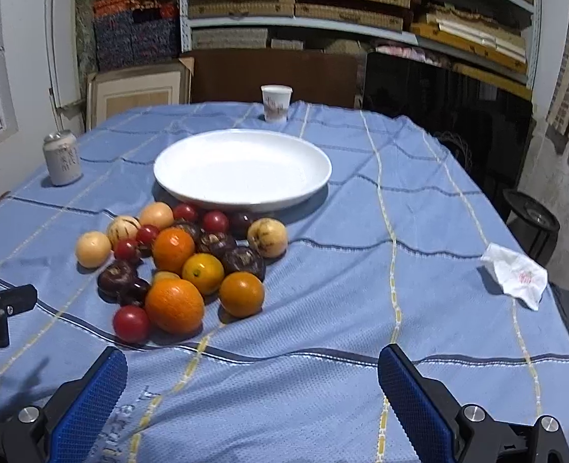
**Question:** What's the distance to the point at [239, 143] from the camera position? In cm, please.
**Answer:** 53.7 cm

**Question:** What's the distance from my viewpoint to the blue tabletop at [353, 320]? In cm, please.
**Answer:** 26.1 cm

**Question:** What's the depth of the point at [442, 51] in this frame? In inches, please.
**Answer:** 50.2 in

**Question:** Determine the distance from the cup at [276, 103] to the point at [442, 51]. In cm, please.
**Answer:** 121.0 cm

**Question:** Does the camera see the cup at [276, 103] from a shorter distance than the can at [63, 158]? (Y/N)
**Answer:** N

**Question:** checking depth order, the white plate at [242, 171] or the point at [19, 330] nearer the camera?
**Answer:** The point at [19, 330]

